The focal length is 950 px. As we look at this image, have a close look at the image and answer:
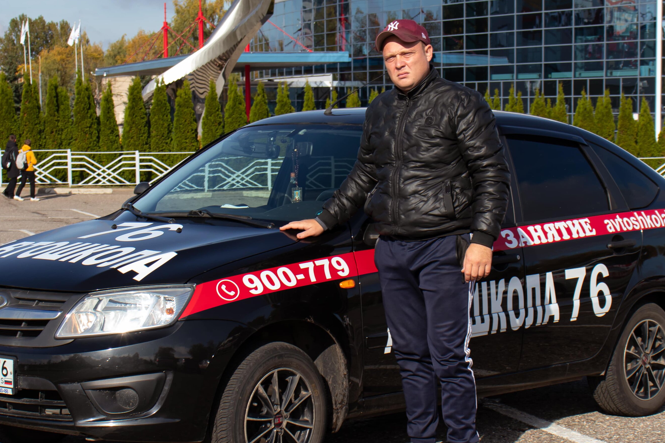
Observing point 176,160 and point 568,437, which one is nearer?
point 568,437

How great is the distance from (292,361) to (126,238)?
969mm

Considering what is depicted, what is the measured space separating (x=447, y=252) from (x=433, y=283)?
0.47 ft

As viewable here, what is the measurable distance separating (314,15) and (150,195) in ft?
186

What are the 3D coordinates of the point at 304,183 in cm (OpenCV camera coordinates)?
(-13, -18, 460)

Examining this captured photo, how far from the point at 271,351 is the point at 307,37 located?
5904 cm

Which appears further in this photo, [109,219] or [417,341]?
[109,219]

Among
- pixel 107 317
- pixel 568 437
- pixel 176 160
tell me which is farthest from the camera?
pixel 176 160

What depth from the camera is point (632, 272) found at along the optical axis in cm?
513

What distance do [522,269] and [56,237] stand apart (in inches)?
88.2

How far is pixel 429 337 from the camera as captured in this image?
12.8ft

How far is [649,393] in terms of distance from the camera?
17.6 ft

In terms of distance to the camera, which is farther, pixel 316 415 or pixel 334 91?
pixel 334 91

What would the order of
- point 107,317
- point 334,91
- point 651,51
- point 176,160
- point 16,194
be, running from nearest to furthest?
point 107,317 → point 16,194 → point 176,160 → point 651,51 → point 334,91

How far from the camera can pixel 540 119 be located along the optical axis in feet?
17.4

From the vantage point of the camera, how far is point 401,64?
13.0ft

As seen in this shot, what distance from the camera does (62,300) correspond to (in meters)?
3.64

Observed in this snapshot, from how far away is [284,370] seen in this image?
3.89m

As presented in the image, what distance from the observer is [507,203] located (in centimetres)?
413

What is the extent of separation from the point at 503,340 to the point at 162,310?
5.86 feet

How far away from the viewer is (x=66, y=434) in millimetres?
3820

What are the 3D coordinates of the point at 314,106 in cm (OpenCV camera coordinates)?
(-90, -563, 4637)

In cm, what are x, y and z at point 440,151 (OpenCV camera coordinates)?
(44, -28, 385)
